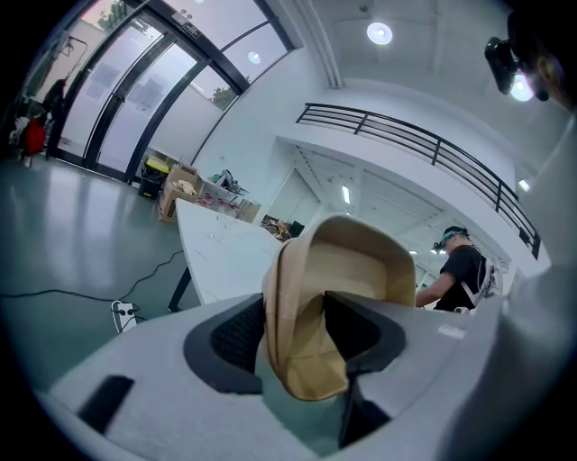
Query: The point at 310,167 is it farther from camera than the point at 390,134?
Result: Yes.
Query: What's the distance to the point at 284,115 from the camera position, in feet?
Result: 9 feet.
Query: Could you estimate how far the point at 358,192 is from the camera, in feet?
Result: 12 feet.
